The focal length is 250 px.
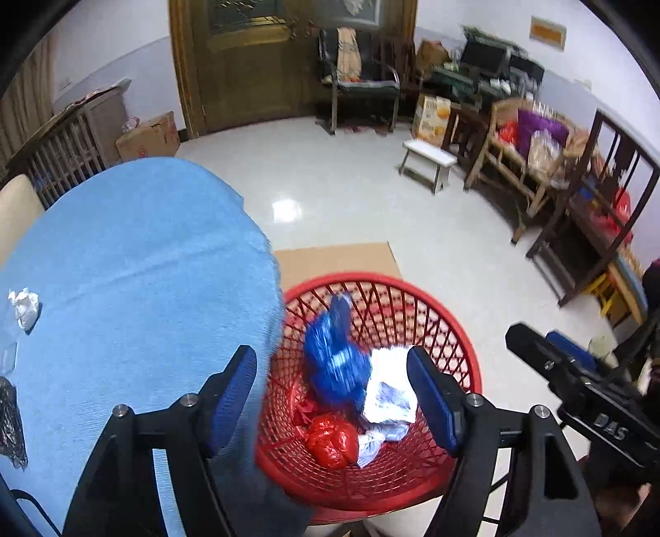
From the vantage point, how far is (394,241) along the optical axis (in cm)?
112.0

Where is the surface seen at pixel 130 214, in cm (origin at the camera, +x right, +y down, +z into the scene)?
(-29.4, -10.2, 28.0)

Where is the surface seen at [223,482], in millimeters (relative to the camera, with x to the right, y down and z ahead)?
(-70, 132, 119)

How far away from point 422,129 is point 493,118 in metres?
0.83

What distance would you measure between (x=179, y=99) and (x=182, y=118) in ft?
0.70

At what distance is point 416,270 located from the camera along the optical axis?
3.365 feet

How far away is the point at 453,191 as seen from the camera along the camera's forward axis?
4.663ft

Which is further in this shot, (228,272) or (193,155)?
(193,155)

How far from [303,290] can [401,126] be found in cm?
251.2

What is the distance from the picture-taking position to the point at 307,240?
111.7 centimetres

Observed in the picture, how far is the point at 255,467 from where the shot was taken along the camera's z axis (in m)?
0.16

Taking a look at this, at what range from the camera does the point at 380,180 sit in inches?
56.07

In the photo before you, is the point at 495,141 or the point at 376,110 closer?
the point at 495,141

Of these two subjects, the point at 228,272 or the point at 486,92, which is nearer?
the point at 228,272

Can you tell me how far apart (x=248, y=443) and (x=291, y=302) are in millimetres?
153

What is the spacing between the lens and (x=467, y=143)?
5.125ft

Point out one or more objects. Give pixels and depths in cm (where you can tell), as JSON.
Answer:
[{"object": "blue plastic bag", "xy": [336, 364], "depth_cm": 25.4}, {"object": "red bag", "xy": [332, 440], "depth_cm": 23.7}, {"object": "red mesh basket", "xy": [459, 333]}, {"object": "black crinkled wrapper", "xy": [10, 421]}, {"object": "blue cloth", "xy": [136, 256], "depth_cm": 23.2}, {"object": "cardboard box", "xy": [149, 139], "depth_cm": 138.7}]

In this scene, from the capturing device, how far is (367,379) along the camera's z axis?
0.26 m
